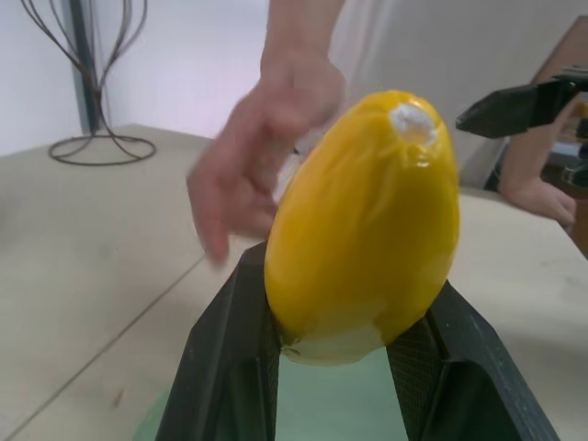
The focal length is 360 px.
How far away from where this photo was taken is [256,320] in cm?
6.1

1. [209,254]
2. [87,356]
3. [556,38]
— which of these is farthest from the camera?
[556,38]

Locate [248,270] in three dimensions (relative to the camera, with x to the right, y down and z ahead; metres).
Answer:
(-0.009, 0.009, 0.073)

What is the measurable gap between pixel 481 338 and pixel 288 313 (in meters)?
0.033

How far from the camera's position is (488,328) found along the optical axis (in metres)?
0.065

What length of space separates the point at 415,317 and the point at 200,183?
0.493ft

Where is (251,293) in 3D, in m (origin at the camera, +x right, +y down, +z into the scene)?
(-0.008, 0.013, 0.067)

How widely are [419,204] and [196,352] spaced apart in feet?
0.138

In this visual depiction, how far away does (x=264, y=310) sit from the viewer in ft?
0.209

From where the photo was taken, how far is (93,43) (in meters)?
0.793

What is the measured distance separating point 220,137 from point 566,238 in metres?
0.494

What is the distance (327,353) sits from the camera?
7.1cm

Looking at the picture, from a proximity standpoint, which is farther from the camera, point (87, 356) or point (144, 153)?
point (144, 153)

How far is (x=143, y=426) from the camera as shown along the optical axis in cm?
19.4

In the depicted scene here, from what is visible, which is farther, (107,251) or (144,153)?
(144,153)

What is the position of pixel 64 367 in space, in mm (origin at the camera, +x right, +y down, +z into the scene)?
(-149, 93, 230)

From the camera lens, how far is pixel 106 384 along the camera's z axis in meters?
0.221

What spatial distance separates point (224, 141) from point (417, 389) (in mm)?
161

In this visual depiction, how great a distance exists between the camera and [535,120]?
216 millimetres

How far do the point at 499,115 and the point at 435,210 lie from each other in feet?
0.647

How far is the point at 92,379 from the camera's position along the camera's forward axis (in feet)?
0.732

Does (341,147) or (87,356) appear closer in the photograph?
(341,147)

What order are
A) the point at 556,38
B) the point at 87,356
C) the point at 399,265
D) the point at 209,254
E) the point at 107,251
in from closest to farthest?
the point at 399,265, the point at 209,254, the point at 87,356, the point at 107,251, the point at 556,38
